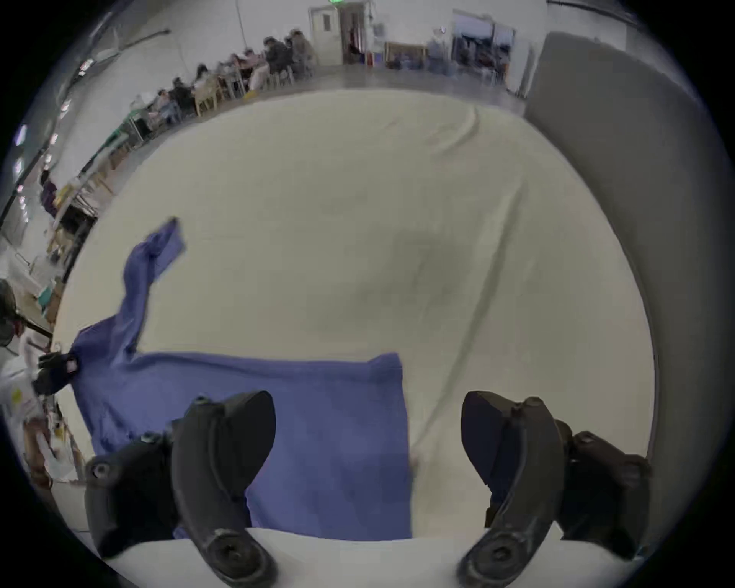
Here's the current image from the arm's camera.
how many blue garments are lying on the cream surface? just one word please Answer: one
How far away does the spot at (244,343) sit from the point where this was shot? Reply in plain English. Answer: I'd estimate 21.3 cm.
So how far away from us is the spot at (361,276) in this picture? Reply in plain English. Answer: Estimated at 24.2 cm.
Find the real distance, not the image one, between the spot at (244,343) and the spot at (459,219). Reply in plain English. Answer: ~31.5 cm
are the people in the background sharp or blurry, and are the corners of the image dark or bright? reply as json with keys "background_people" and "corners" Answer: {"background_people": "blurry", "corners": "dark"}
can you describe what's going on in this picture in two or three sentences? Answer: a blue piece of fabric that looks like a garment is laid out on a wide cream-covered surface, with dark gripper fingers in the foreground. a grey padded-looking panel stands along the right side. behind it all is a large room with white walls, where people are sitting along the far side near a door.
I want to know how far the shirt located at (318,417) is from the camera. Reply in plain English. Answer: About 17.9 cm from the camera.
